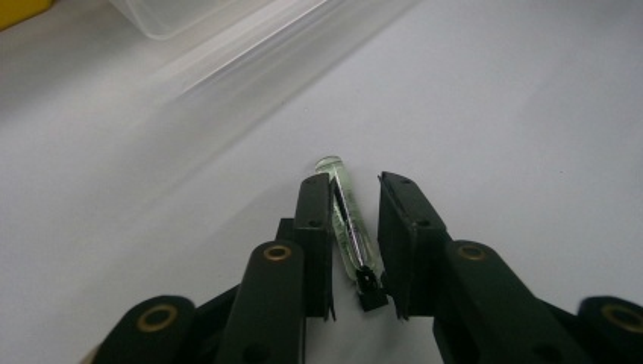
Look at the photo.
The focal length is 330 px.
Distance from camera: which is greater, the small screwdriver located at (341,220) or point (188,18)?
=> point (188,18)
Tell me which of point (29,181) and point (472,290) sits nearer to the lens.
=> point (472,290)
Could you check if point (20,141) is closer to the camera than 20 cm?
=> yes
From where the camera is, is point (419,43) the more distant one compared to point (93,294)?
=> yes
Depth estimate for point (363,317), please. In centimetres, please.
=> 10.1
